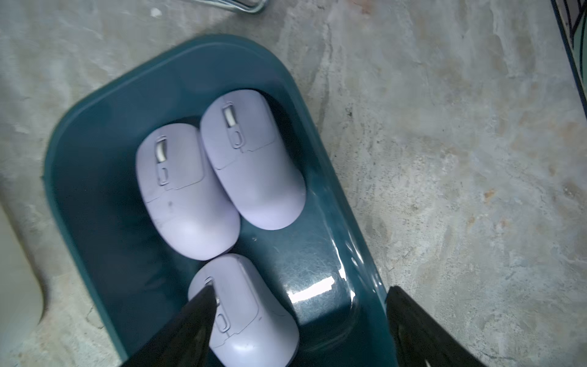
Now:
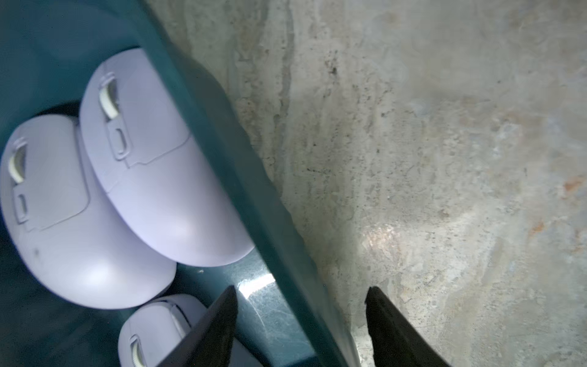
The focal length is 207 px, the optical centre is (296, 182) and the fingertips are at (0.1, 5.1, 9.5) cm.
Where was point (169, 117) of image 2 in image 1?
[266, 127]
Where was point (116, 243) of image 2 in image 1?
[212, 207]
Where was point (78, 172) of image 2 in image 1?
[199, 157]
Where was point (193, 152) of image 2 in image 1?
[279, 147]
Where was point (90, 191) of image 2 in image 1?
[205, 169]
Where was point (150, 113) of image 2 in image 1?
[255, 125]
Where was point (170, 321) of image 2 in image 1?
[237, 267]
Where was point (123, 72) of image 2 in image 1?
[239, 101]
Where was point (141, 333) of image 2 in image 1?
[215, 276]
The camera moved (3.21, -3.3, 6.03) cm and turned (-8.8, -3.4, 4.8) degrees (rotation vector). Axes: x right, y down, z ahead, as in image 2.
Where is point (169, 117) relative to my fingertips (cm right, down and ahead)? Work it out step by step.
Same point in image 1: (266, 127)
Lens distortion: small
Without the rotation = (266, 127) rotated by (8.8, 3.4, -4.8) degrees = (271, 94)
Parallax in x = 271 - 169 = 102 px
Pixels from centre = 271 - 296 = -25 px
Depth = (focal length * move right - pixels from centre * move ahead) / parallax = (207 * 3.21 - (-25) * 6.03) / 102 = (664.47 - (-150.75)) / 102 = 815.22 / 102 = 8.0 cm
Right of the camera ≈ -4.9 cm
Down from the camera ≈ -2.3 cm
From the fingertips = (right, down, depth) - fingertips = (-4.9, -2.3, 8.0) - (0.1, 5.1, 9.5) = (-5.0, -7.4, -1.5) cm
Is that point where the fingertips would close? no
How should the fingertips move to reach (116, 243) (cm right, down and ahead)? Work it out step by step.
Same point in image 1: (212, 207)
Lens distortion: small
Without the rotation = (212, 207) rotated by (8.8, 3.4, -4.8) degrees = (228, 181)
Parallax in x = 228 - 116 = 112 px
Pixels from centre = 228 - 296 = -68 px
Depth = (focal length * move right - pixels from centre * move ahead) / parallax = (207 * 3.21 - (-68) * 6.03) / 112 = (664.47 - (-410.04)) / 112 = 1074.51 / 112 = 9.6 cm
Right of the camera ≈ -8.3 cm
Down from the camera ≈ 2.6 cm
From the fingertips = (right, down, depth) - fingertips = (-8.3, 2.6, 9.6) - (0.1, 5.1, 9.5) = (-8.4, -2.5, 0.1) cm
Is that point where the fingertips would close? no
